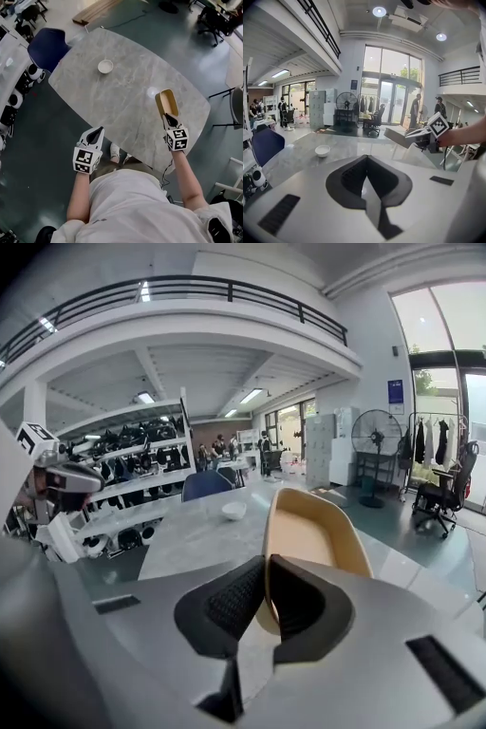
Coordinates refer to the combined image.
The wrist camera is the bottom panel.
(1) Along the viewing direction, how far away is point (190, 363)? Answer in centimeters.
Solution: Looks like 207.9cm.
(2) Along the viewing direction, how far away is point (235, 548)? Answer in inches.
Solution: 17.0in.
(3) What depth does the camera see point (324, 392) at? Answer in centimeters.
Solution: About 284.6cm from the camera.
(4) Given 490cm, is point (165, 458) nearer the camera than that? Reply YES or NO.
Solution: YES
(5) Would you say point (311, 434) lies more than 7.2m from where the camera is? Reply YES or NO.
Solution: NO
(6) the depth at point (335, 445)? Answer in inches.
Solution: The depth is 100.2in.
